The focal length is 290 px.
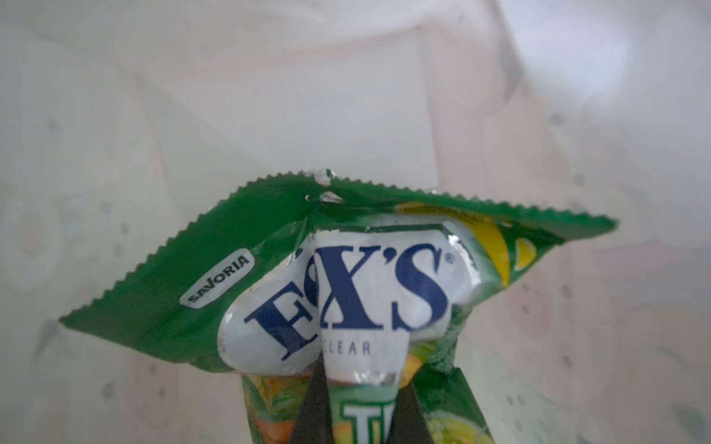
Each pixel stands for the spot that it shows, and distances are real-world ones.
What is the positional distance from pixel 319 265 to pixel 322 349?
0.02 metres

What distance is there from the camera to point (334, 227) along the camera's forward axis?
3.08 inches

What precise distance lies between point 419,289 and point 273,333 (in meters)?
0.04

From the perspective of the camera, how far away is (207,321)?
3.33 inches

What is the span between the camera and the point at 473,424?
97mm

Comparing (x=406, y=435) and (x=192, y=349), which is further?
(x=192, y=349)

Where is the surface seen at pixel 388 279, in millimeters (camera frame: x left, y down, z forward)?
(-8, 13, 69)

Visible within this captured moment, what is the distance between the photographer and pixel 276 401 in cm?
9.1

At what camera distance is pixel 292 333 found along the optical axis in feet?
0.28

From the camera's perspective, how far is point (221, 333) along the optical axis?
0.277ft

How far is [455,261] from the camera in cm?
7.2

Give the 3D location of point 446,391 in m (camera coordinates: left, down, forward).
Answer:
(-0.032, 0.055, 0.104)

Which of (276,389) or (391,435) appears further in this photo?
(276,389)

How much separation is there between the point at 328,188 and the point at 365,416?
0.05 metres

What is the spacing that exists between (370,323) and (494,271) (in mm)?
34

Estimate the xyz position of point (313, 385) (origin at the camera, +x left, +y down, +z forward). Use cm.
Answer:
(1.1, 4.0, 7.8)

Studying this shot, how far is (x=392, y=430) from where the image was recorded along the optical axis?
65 millimetres

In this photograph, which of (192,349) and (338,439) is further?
(192,349)

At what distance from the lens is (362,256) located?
72mm

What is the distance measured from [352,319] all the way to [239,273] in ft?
0.12
